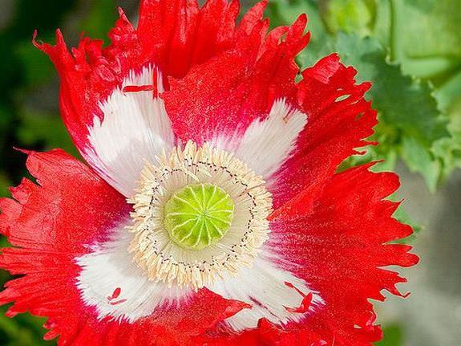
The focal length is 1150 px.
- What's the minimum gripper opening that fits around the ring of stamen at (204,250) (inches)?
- 1.4 inches.
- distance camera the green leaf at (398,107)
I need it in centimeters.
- 30.1 centimeters.
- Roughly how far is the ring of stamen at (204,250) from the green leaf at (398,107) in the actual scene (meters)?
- 0.065 meters.
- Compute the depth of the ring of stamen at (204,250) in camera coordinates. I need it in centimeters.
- 28.1 centimeters.
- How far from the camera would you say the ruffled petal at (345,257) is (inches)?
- 10.5 inches.
